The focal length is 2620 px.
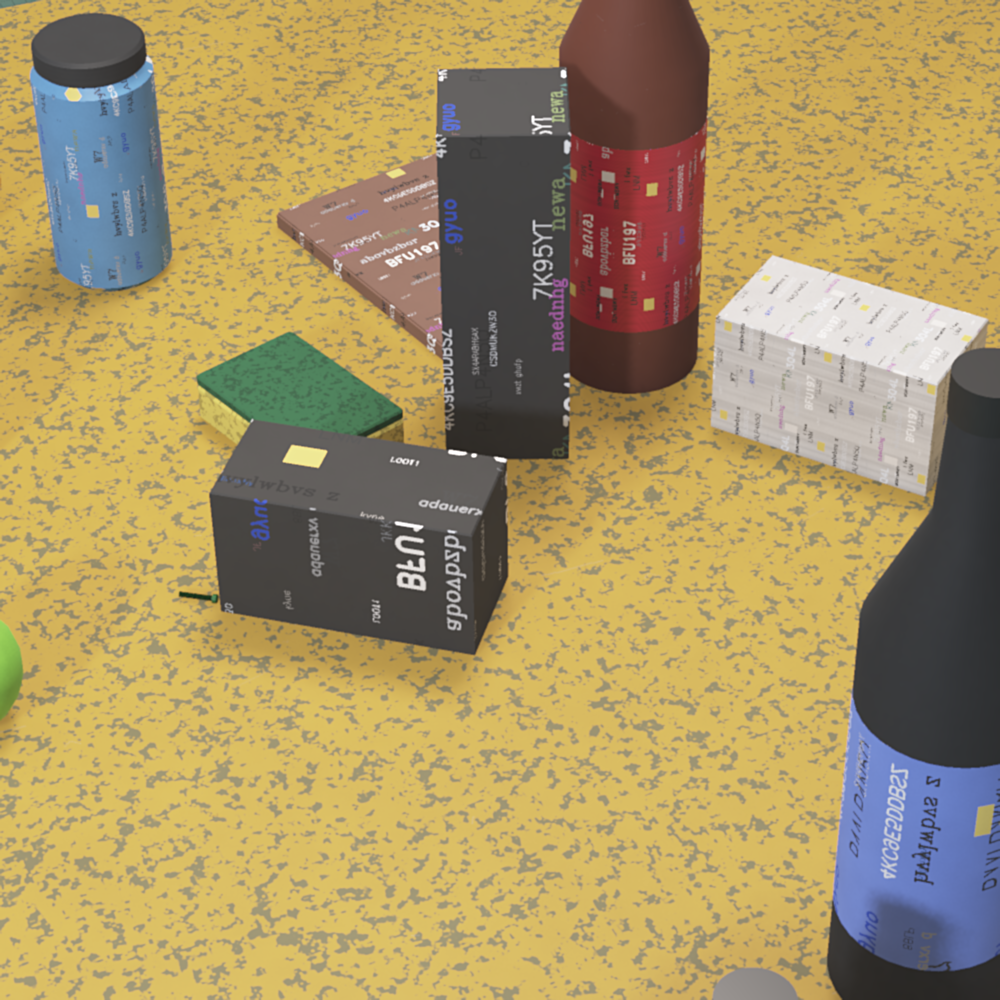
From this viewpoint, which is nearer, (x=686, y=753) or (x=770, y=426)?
(x=686, y=753)

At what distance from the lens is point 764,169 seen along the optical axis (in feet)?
5.199

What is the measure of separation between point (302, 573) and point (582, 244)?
24.7cm

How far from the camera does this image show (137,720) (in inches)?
47.56

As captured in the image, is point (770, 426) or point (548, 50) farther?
point (548, 50)

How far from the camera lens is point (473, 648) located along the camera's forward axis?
1.237 m

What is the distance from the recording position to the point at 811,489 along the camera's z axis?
1337mm

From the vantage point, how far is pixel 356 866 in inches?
44.63

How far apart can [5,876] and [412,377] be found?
40.3 cm

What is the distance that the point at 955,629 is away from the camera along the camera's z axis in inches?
36.81

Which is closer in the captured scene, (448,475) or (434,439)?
(448,475)

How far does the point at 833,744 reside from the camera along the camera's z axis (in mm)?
1190

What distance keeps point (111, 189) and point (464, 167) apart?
0.274 metres

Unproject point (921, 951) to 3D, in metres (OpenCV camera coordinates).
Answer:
(0.165, 0.176, 1.024)

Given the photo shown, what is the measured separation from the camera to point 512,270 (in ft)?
4.223

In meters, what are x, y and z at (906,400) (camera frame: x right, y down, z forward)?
(0.202, -0.049, 1.303)

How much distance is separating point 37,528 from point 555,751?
0.306m
